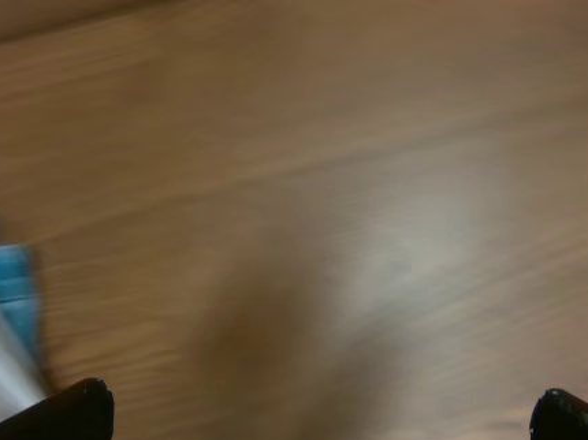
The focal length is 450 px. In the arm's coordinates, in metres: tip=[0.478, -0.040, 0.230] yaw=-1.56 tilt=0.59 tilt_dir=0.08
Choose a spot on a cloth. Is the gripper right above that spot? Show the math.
Cloth: at (0, 264)
Spot straight below the gripper: (336, 334)
Error right in the image ≈ -0.238 m
Error up in the image ≈ 0.047 m
Image right, in the arm's axes = (cos(yaw), sin(yaw)) = (cos(-1.56), sin(-1.56)) = (0.011, -1.000)
Image up, in the arm's axes = (-sin(yaw), cos(yaw)) = (1.000, 0.011)
Move = error right × image right + error up × image up = -0.238 × (0.011, -1.000) + 0.047 × (1.000, 0.011) = (0.044, 0.239) m
New position = tip + move = (0.478, -0.040) + (0.044, 0.239) = (0.522, 0.199) m
Distance to move = √(0.044² + 0.239²) = 0.243 m
Lined up (within 0.02 m)? 0.243 ≥ 0.02, so no
